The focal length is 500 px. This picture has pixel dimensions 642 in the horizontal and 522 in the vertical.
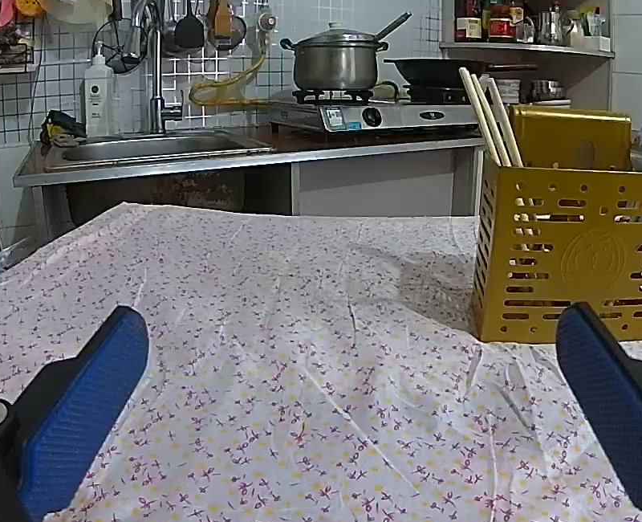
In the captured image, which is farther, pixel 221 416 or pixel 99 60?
pixel 99 60

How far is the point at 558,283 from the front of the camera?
320mm

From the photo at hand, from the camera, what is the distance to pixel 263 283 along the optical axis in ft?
1.431

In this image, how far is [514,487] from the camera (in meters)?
0.211

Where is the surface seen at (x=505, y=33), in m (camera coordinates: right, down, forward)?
(0.739, -0.886, 1.723)

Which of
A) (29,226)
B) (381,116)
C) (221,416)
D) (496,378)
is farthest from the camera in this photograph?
(29,226)

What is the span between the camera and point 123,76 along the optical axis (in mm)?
1340

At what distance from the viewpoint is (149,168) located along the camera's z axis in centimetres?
94.6

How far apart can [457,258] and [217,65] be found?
1250 millimetres

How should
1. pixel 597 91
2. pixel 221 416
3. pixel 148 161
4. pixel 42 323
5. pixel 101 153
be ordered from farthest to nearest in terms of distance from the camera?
1. pixel 597 91
2. pixel 101 153
3. pixel 148 161
4. pixel 42 323
5. pixel 221 416

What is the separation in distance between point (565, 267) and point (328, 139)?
98.1cm

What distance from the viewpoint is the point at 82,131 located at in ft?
4.302

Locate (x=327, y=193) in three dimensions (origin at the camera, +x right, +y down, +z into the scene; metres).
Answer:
(0.015, -0.168, 1.223)

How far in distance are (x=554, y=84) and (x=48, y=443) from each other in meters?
2.231

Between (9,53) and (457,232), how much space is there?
1215 mm

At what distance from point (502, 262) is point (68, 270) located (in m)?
0.384

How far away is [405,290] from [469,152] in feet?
3.567

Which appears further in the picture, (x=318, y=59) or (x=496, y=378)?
(x=318, y=59)

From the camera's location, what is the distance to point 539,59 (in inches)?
77.13

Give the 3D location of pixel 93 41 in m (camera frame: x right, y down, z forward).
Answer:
(-0.704, -0.632, 1.283)

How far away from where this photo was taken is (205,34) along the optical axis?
1.381 meters

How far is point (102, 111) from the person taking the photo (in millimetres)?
1316

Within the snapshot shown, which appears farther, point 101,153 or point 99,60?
point 99,60
